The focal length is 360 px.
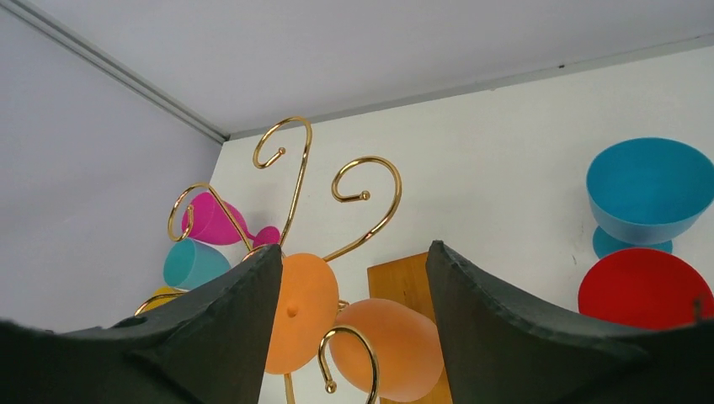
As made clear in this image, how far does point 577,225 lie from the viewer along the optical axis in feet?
1.51

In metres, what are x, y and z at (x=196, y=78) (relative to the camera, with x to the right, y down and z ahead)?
(-0.345, -0.271, 0.774)

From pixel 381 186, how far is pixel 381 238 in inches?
3.86

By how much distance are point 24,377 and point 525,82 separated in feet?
2.16

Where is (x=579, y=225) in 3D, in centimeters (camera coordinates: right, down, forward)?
(28.3, 2.6, 46.0)

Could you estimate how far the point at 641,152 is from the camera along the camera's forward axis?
1.063 ft

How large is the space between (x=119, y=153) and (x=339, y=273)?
56.8cm

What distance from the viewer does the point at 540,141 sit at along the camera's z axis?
530 mm

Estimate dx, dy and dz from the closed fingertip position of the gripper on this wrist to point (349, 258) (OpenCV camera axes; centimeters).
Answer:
(-1.3, 7.4, 47.2)

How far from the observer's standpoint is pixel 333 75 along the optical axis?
687 mm

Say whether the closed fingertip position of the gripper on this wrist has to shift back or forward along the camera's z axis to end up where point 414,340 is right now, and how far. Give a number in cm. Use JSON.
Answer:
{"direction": "forward", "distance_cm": 14.9}

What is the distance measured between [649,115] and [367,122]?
1.464 feet

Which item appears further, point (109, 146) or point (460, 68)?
point (109, 146)

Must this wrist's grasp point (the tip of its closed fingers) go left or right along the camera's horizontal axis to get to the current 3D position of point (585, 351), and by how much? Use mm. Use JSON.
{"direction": "right", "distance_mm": 31}

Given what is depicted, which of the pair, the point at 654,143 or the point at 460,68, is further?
the point at 460,68

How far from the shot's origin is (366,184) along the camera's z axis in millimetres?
664

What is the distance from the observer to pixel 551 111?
1.771ft

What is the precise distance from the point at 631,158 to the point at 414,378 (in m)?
0.28

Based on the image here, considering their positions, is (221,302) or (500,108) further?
(500,108)

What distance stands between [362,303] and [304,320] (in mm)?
93

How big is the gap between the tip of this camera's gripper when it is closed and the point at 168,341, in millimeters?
94

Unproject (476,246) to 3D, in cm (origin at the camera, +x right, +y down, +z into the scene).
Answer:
(17.0, 5.8, 51.8)

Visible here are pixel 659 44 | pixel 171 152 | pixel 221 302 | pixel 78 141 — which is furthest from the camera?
pixel 171 152

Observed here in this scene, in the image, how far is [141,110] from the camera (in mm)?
830

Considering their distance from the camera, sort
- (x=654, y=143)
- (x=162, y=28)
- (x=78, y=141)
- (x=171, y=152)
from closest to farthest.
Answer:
(x=654, y=143) → (x=162, y=28) → (x=78, y=141) → (x=171, y=152)

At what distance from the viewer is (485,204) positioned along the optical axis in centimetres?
53.5

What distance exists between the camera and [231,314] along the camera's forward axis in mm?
90
